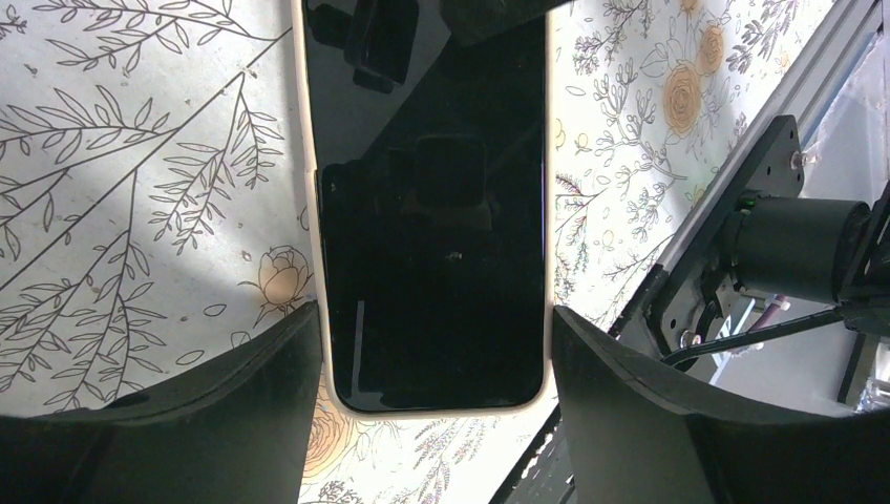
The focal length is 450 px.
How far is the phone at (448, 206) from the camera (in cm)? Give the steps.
Actual span: about 7.2 cm
Edges: (309, 215), (551, 201)
Span in the image = sqrt((551 - 309)^2 + (215 - 201)^2) = 242 px
Distance = focal length * actual span / span in the image = 450 * 7.2 / 242 = 13.4 cm
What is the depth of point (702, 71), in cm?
26.5
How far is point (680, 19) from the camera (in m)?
0.245
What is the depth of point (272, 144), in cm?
13.7
